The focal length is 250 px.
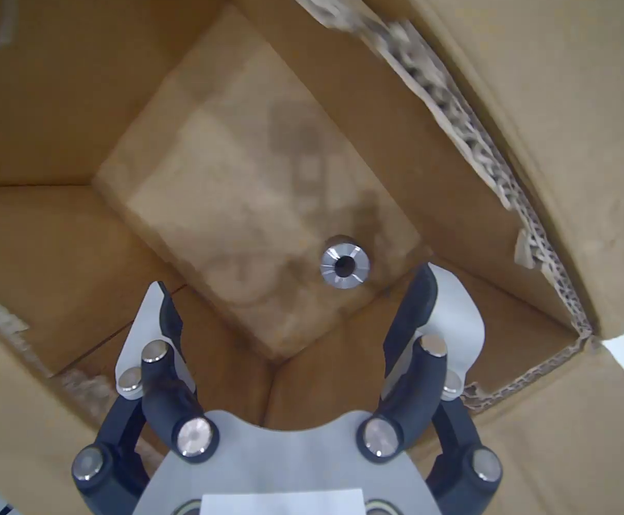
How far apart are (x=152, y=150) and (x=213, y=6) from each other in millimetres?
138

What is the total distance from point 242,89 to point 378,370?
262mm

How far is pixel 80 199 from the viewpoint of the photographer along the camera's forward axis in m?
0.223

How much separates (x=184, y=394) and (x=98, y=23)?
0.736 ft

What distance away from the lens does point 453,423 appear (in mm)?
79

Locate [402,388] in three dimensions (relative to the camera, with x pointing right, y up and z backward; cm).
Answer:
(2.5, -3.6, -7.0)

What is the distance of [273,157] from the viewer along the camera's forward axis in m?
0.232

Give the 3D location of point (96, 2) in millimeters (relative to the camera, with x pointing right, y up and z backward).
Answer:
(-129, 154, -124)

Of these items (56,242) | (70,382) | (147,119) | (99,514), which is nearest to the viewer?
(99,514)

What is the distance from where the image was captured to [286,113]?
220 millimetres

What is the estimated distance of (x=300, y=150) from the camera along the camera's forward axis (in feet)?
0.751

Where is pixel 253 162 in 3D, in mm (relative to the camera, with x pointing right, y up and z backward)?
(-57, 89, -234)

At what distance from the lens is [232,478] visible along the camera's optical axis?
52 mm

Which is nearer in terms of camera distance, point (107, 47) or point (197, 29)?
point (107, 47)

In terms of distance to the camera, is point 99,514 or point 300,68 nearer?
point 99,514

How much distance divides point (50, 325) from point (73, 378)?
0.038m

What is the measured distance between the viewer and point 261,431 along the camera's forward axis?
0.197ft

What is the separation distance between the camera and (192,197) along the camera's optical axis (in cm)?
24.5

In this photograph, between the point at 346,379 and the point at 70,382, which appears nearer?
the point at 70,382

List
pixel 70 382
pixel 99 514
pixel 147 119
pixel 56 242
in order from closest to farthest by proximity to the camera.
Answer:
pixel 99 514
pixel 70 382
pixel 56 242
pixel 147 119

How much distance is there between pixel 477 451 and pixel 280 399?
20.5 centimetres

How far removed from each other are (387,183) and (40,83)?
10.26 inches

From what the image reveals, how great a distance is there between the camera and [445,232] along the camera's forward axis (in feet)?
0.594
